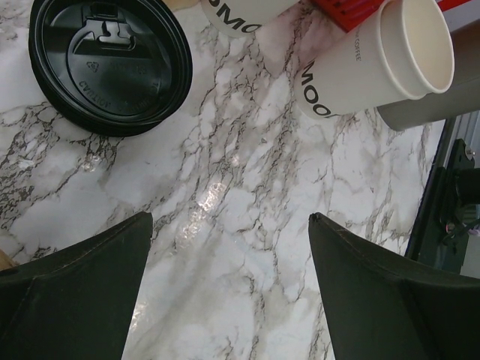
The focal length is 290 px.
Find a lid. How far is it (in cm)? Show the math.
Location: (109, 64)
Edges: (32, 68), (192, 68)
Span in pixels = 192 − 32 = 160 px
Physical span ≈ 9.5 cm
Depth = focal length × physical span / span in pixels = 290 × 9.5 / 160 = 17.2 cm
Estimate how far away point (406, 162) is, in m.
0.446
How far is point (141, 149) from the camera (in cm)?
22.5
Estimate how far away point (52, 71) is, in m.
0.159
